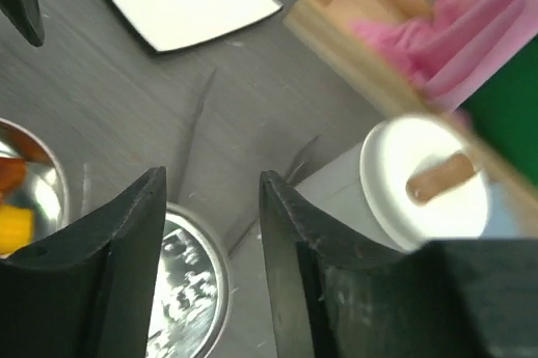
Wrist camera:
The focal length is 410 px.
### If a pan meant to centre the round white lid went the right way but far too far, which edge of the view would the round white lid drift toward, left or right?
Left

### Which side, left or right, should the arm veer to deliberately nudge the round white lid?
Right

